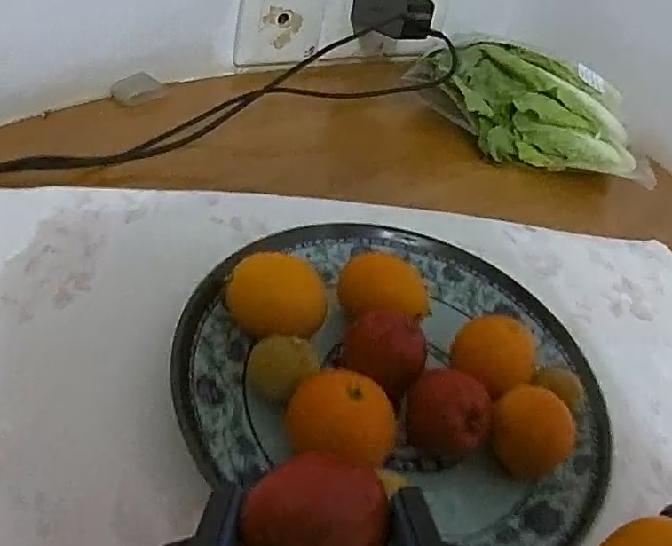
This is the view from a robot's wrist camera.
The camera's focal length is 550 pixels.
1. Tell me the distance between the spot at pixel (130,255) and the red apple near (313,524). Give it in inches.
Close to 7.1 in.
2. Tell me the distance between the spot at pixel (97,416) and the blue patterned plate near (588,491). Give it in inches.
Close to 7.1 in.
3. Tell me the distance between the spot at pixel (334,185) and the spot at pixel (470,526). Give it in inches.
Close to 8.7 in.
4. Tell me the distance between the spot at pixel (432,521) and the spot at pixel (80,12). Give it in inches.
Close to 14.9 in.
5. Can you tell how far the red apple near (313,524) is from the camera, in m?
Roughly 0.096 m from the viewpoint.
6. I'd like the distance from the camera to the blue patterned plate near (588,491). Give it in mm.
Maybe 175 mm.
